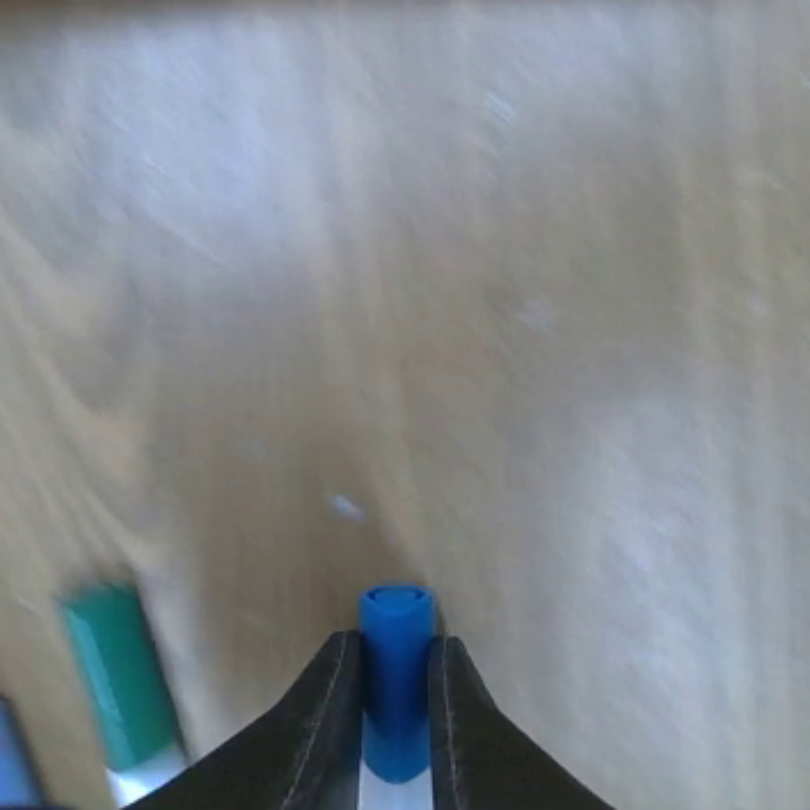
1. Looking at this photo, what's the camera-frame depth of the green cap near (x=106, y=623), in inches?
Close to 5.8 inches.
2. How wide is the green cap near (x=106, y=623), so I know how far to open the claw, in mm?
13 millimeters
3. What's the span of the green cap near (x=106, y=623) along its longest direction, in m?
Looks like 0.031 meters.
